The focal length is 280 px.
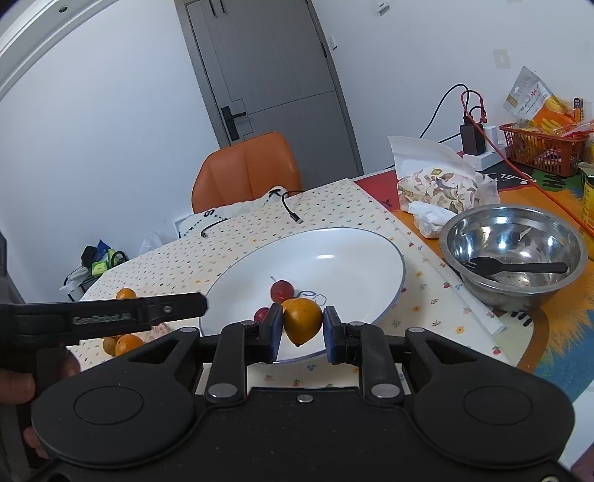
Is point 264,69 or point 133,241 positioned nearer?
point 264,69

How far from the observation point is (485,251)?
23.9cm

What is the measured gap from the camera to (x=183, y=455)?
35 mm

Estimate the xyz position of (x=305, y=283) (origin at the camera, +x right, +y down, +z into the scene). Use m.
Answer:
(0.000, 0.044, 0.312)

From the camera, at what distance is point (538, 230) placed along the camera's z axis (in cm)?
20.5

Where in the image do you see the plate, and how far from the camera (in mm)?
(356,244), 311 mm

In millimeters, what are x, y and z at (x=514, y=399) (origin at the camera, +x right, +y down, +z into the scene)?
(49, 36, 43)

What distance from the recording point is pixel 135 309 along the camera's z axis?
5.16 inches

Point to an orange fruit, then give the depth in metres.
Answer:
(301, 320), 0.123 metres

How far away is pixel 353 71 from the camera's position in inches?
53.11

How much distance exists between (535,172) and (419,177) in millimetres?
309

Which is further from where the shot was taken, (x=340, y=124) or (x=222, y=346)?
(x=340, y=124)

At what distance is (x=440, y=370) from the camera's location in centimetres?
6.0

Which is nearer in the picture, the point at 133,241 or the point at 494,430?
the point at 494,430

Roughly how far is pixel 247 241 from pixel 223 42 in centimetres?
163.2

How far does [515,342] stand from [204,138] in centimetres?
184.9

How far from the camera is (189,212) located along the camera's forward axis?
5.884 ft

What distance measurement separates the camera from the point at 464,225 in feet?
0.82

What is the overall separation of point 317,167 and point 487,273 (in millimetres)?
1719
